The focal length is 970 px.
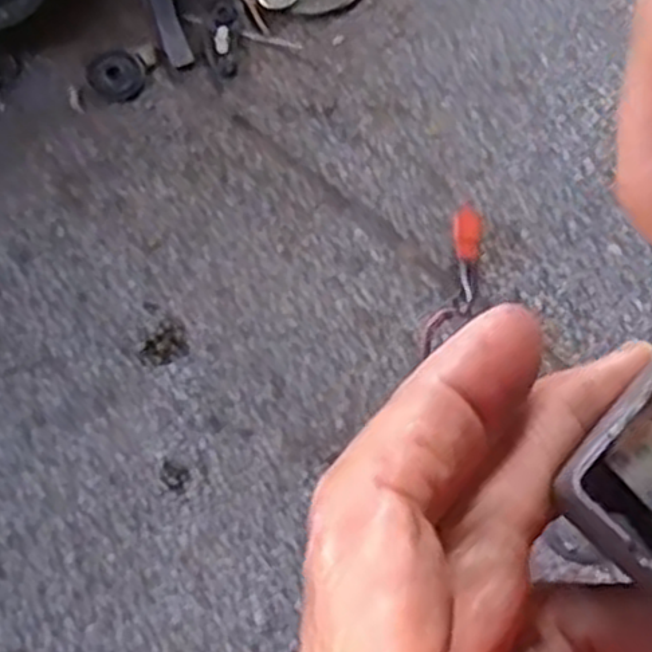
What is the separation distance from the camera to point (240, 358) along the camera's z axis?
64.8cm

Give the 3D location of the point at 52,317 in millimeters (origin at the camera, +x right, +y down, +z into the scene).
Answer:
(-182, -6, 657)

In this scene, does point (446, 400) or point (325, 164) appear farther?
point (325, 164)

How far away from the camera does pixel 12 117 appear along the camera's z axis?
0.698m

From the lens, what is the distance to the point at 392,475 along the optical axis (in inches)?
5.35

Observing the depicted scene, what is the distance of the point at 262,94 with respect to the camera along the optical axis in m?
0.703

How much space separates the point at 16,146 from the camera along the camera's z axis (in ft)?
2.269

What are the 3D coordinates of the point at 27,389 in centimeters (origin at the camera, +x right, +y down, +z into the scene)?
(-19.4, 4.1, 64.2)

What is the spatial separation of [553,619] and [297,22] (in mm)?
625

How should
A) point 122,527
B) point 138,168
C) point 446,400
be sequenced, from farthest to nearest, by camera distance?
1. point 138,168
2. point 122,527
3. point 446,400

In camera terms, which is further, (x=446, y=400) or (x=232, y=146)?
(x=232, y=146)

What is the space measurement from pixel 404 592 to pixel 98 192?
1.948ft

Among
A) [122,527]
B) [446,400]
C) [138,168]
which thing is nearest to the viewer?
[446,400]

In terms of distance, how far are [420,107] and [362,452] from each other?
0.593 meters

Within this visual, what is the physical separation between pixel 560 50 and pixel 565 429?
61.8cm

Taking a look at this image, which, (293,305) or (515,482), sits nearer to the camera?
(515,482)

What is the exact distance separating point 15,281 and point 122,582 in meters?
0.214

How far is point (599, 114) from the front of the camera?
701 mm

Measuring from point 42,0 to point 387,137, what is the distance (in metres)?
0.269

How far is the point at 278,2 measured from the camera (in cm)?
72.1

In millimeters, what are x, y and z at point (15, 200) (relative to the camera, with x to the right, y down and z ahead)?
(-215, -87, 679)

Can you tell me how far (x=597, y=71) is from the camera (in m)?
0.709

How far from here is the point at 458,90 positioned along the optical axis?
2.315 feet
